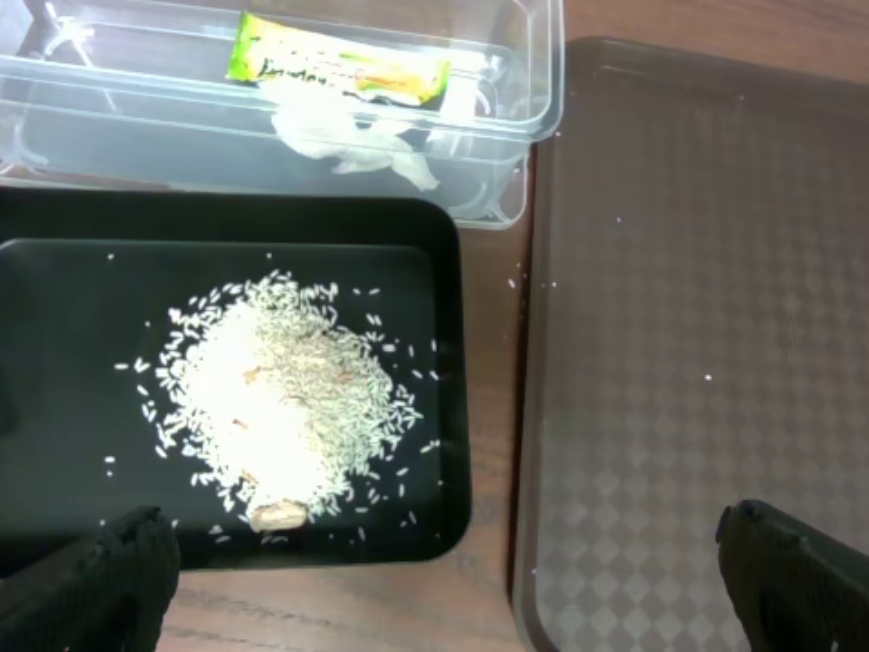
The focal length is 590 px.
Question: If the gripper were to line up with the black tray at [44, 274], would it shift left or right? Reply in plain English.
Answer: The black tray at [44, 274] is positioned to the gripper's left.

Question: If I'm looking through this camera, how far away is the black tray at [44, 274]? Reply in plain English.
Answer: In camera coordinates, the black tray at [44, 274] has a depth of 32.4 cm.

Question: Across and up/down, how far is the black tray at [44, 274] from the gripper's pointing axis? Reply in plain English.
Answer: The sideways and vertical offset from the gripper's axis to the black tray at [44, 274] is 22.2 cm to the left and 4.4 cm down.

